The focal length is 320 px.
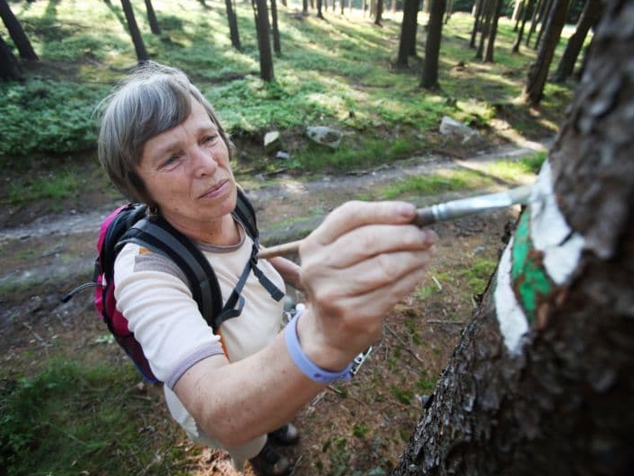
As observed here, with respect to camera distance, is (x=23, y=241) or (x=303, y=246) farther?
(x=23, y=241)

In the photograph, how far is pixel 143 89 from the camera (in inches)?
78.4

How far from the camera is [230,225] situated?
7.74 feet

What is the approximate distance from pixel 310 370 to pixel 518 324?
68 centimetres

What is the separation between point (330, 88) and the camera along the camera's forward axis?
12.6m

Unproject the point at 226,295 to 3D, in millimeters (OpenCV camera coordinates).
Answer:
(-569, 360, 1995)

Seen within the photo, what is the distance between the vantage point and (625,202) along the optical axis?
54 cm

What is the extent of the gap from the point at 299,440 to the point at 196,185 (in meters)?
2.42

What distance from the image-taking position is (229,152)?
2.67 m

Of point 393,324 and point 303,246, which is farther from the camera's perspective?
point 393,324

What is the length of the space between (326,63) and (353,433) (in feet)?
57.2

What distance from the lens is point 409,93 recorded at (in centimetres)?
1222

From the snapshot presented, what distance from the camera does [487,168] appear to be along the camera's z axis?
8166 millimetres

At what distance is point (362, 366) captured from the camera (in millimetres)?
3310

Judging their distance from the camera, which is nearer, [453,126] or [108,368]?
[108,368]

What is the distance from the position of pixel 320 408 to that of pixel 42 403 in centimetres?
268

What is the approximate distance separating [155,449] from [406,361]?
8.17ft

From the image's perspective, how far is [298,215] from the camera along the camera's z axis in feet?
21.4

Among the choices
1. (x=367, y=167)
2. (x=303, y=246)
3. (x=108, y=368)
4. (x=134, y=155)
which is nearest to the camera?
(x=303, y=246)

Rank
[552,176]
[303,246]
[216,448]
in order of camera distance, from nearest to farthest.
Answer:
[552,176] < [303,246] < [216,448]

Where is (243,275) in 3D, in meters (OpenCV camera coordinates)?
(-0.49, 0.25, 2.14)

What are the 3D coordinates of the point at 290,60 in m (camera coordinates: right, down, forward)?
(-1.39, -9.38, 16.76)

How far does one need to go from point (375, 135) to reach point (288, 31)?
17.5 metres
